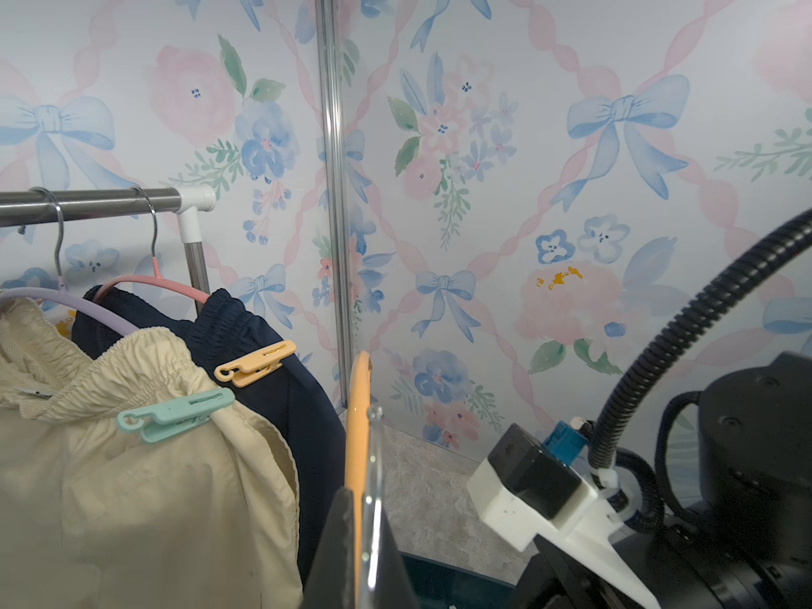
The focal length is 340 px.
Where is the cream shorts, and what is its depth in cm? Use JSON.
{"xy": [137, 501], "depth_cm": 26.0}
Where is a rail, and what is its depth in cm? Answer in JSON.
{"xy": [18, 204], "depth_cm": 24.3}
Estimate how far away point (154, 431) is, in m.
0.216
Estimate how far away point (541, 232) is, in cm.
62.6
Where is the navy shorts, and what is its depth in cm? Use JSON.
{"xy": [297, 412], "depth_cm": 30.6}
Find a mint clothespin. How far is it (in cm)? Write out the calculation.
Pixel: (175, 417)
Endpoints: (122, 431), (231, 404)
Size in the image = √((231 - 122)² + (431 - 404)²) = 112 px
Real size ≈ 6.9 cm
Distance = focal length · real size / size in the image = 340 · 6.9 / 112 = 20.9 cm
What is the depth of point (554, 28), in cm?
53.8
